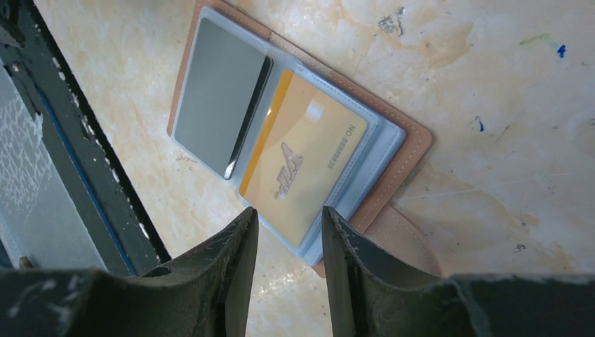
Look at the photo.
jaw tip to the gold card at (x=313, y=130) distance - 4.2cm.
